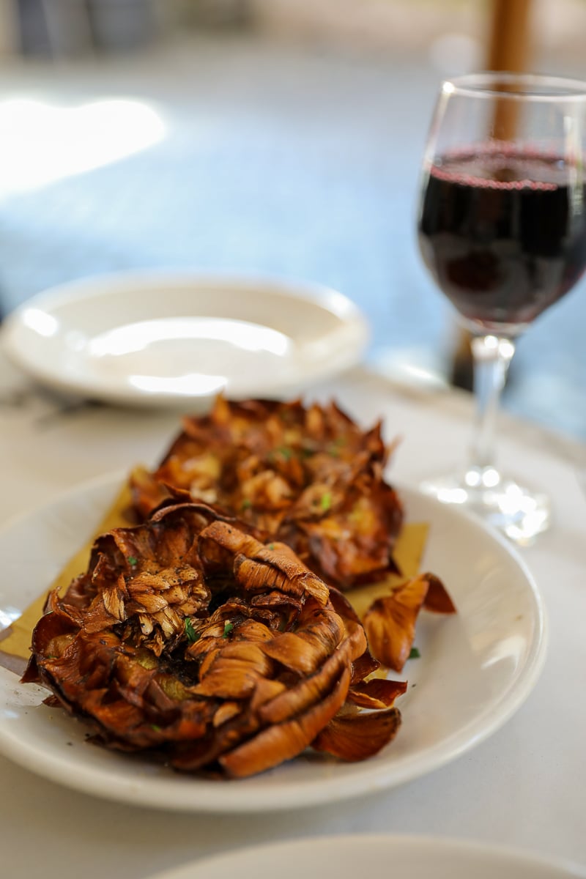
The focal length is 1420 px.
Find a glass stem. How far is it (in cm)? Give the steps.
Position in the image: (488, 394)
Edge pixels: (480, 469), (493, 335)
Apparent size = √((493 − 480)² + (469 − 335)²) = 135 px
Physical size ≈ 6.9 cm
Distance = focal length × physical size / apparent size = 1420 × 6.9 / 135 = 72.6 cm
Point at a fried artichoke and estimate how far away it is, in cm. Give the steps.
Position in the image: (212, 647)
Edge pixels: (49, 602), (395, 697)
Apparent size = √((395 − 49)² + (697 − 602)²) = 359 px
Physical size ≈ 12.8 cm
Distance = focal length × physical size / apparent size = 1420 × 12.8 / 359 = 50.6 cm
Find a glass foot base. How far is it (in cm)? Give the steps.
Position in the image: (494, 502)
Edge pixels: (427, 479), (549, 524)
Apparent size = √((549 − 427)² + (524 − 479)²) = 130 px
Physical size ≈ 6.5 cm
Distance = focal length × physical size / apparent size = 1420 × 6.5 / 130 = 71.0 cm
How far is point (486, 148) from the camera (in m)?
0.702
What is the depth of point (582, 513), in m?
0.709
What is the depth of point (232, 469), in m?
0.658
